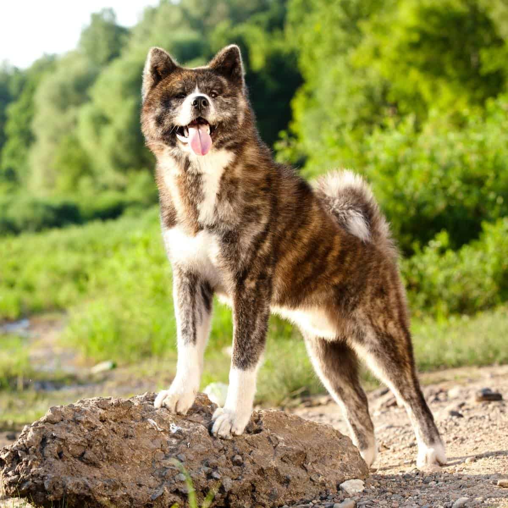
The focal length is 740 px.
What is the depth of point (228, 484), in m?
3.482
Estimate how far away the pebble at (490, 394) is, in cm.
571.5
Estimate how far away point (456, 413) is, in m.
5.508
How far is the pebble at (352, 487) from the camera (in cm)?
375.8
